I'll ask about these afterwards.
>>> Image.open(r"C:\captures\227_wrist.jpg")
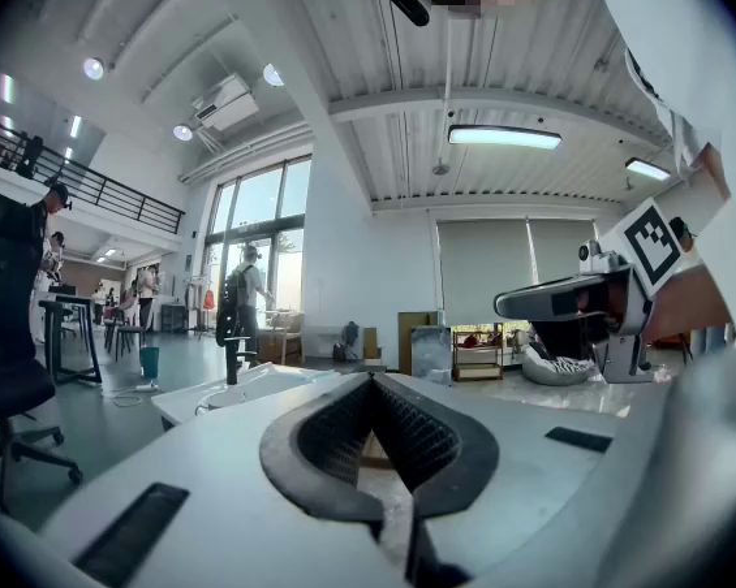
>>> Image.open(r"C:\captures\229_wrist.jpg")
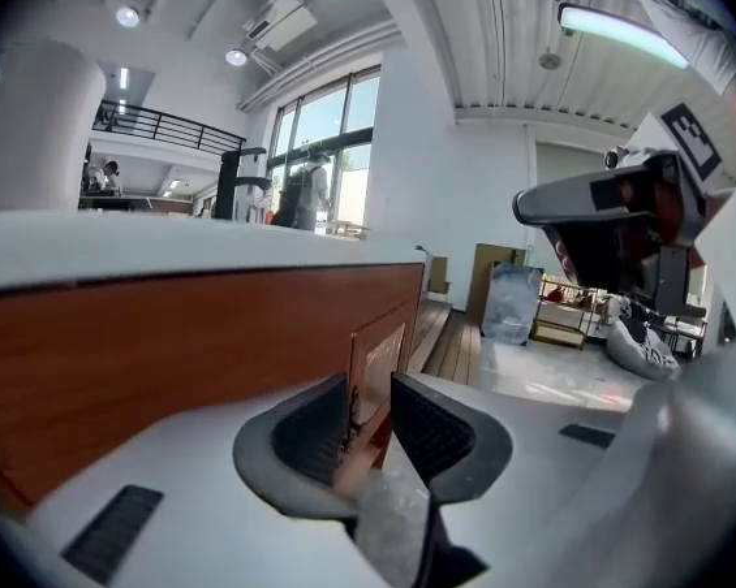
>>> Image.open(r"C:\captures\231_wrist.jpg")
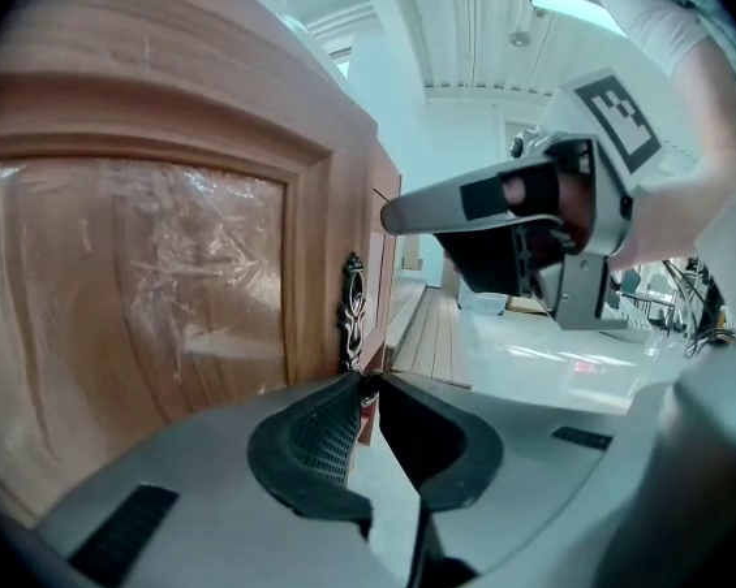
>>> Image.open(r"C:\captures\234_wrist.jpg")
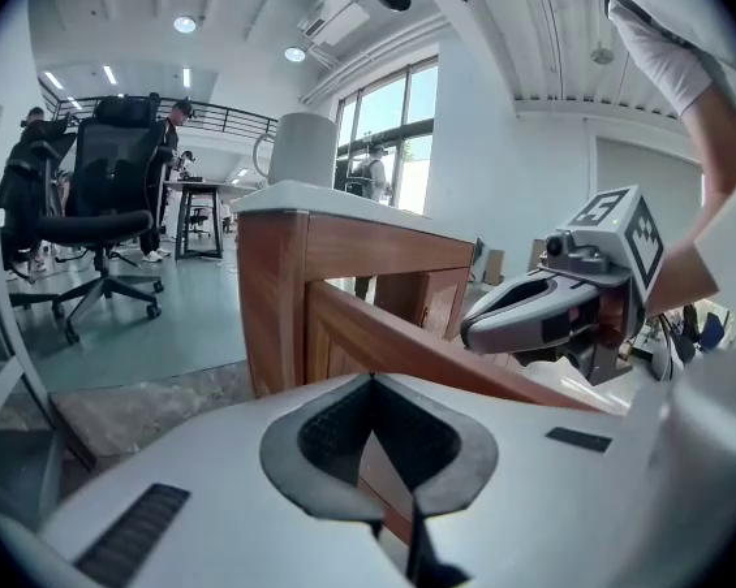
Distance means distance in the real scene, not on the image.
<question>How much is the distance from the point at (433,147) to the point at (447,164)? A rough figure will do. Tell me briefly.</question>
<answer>That's roughly 0.5 m.</answer>
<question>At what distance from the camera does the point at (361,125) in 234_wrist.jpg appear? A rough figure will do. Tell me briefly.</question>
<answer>Somewhere near 4.2 m.</answer>
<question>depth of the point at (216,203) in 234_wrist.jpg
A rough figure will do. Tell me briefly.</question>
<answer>Its depth is about 1.6 m.</answer>
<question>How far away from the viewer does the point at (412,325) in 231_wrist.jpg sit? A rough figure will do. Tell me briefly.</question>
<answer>Depth: 1.3 m.</answer>
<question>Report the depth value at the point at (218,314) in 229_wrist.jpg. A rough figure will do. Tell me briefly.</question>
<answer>I'd estimate 0.1 m.</answer>
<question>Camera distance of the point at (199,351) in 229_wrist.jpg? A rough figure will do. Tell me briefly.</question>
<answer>Roughly 0.1 m.</answer>
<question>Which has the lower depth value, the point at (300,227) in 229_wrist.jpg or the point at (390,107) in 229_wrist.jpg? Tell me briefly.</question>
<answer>the point at (300,227) in 229_wrist.jpg</answer>
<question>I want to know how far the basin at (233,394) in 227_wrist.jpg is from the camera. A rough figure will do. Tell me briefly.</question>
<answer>0.7 m from the camera.</answer>
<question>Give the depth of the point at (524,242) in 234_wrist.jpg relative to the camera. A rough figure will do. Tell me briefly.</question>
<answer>2.2 m, roughly.</answer>
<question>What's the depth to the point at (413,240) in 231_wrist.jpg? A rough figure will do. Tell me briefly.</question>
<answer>2.7 m from the camera.</answer>
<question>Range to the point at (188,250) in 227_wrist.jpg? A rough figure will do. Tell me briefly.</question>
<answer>It's about 4.6 m away.</answer>
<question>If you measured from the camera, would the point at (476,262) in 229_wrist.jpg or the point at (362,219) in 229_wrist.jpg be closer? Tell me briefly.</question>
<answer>The point at (476,262) in 229_wrist.jpg sits closer.</answer>
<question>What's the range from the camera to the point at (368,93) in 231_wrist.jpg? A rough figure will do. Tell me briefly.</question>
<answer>Somewhere near 2.3 m.</answer>
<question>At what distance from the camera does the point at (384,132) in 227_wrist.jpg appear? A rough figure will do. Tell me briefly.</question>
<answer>Estimated at 1.9 m.</answer>
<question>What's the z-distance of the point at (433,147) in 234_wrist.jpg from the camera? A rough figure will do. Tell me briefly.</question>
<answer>2.8 m, roughly.</answer>
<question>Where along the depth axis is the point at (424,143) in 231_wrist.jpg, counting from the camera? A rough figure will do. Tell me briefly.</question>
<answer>It's about 2.3 m away.</answer>
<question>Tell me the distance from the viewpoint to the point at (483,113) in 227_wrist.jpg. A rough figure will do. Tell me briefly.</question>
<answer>Estimated at 1.4 m.</answer>
